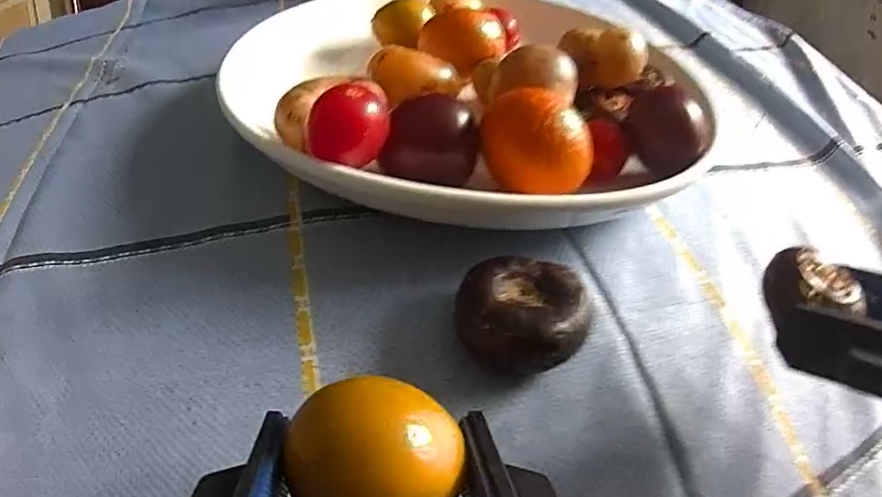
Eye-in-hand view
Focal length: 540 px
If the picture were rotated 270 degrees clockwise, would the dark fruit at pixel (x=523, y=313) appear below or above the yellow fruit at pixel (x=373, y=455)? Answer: above
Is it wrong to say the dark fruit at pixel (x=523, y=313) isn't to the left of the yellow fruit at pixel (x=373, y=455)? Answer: no
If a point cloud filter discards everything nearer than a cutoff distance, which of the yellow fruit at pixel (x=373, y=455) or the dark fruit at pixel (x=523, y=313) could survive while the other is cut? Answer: the dark fruit
